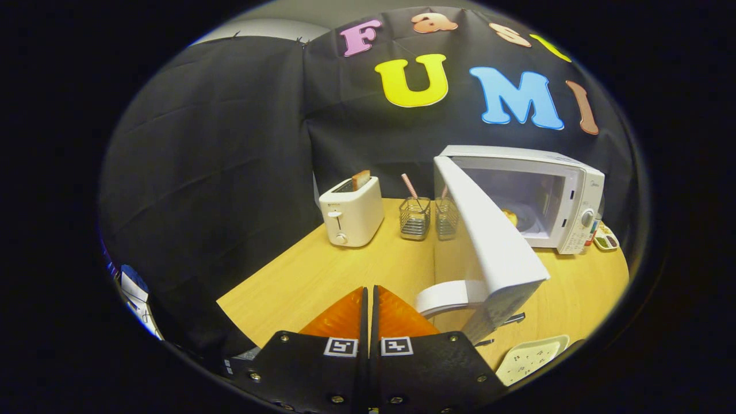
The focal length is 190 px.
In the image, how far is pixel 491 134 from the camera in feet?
1.774

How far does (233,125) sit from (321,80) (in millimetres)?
524

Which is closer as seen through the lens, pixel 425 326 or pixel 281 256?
pixel 425 326

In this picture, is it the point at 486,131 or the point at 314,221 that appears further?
the point at 314,221

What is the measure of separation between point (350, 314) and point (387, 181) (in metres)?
0.782

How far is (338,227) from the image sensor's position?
1.599 feet

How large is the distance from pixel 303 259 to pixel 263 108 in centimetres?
77.2

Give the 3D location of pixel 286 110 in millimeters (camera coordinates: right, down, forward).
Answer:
(-430, -592, 724)

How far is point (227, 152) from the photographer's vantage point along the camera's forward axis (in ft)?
1.798

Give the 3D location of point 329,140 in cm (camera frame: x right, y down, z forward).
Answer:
(-22.2, -42.9, 86.2)

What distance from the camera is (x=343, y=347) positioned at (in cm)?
6.1

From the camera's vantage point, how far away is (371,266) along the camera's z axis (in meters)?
0.420

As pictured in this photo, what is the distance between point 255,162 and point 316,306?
70.9 cm

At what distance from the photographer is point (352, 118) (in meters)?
0.760

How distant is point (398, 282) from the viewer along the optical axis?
1.173 ft

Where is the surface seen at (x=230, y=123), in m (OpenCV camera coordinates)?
(-0.589, -0.430, 0.512)

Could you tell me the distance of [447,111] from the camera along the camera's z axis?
0.579 metres

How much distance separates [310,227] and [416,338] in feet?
3.279

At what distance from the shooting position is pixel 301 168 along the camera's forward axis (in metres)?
0.889

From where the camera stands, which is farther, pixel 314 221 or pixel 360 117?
pixel 314 221

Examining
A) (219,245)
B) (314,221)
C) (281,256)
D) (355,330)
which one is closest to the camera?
(355,330)

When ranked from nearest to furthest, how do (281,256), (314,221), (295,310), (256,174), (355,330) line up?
(355,330) < (295,310) < (281,256) < (256,174) < (314,221)

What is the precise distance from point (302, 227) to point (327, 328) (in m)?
0.940
